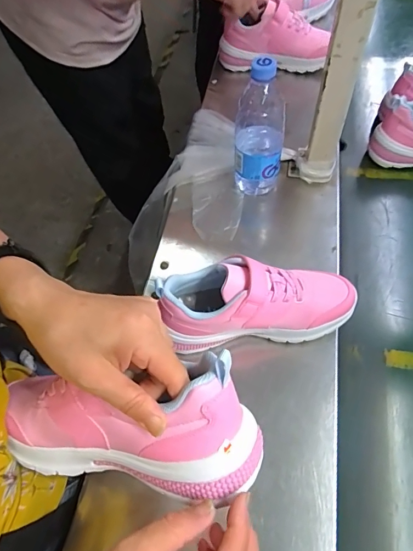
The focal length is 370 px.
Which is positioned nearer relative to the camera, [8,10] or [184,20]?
[8,10]

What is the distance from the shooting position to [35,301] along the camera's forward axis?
0.836 feet

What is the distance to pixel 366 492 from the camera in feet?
1.381

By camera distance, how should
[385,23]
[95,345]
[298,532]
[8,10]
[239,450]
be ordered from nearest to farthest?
[95,345]
[239,450]
[298,532]
[8,10]
[385,23]

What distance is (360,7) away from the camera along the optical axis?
43.8 cm

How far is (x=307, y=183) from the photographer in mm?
651

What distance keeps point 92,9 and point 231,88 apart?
32.4cm

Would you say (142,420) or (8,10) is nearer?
(142,420)

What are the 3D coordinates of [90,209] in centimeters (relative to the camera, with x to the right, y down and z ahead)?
(-54.0, -30.3, 174.0)

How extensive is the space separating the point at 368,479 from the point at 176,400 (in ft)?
1.019

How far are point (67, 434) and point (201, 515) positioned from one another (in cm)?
12.8

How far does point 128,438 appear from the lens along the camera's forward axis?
0.890 feet

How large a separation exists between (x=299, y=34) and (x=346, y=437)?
775mm

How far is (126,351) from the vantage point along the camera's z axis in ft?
0.775

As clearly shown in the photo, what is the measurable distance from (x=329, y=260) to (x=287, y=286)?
0.513 feet

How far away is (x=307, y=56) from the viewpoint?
2.684ft

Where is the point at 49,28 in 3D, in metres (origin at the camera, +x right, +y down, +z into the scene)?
(-0.311, -0.487, 0.753)

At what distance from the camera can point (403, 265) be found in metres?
0.573

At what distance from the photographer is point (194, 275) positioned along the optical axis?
44.5 centimetres

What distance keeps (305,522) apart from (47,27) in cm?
92.6

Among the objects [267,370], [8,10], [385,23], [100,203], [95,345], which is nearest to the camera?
[95,345]

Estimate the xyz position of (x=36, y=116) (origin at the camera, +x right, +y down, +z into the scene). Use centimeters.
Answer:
(-108.7, -101.6, 241.4)

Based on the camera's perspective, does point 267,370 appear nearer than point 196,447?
No
